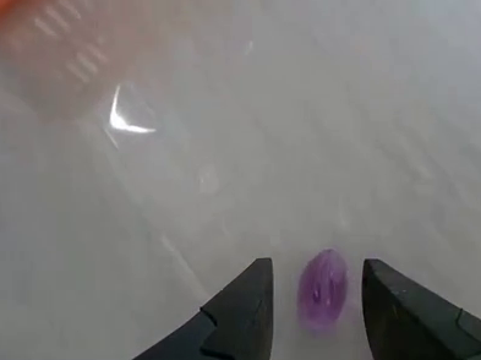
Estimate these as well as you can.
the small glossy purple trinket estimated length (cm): 2.5
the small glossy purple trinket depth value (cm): 12.8
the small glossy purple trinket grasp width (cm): 1.6
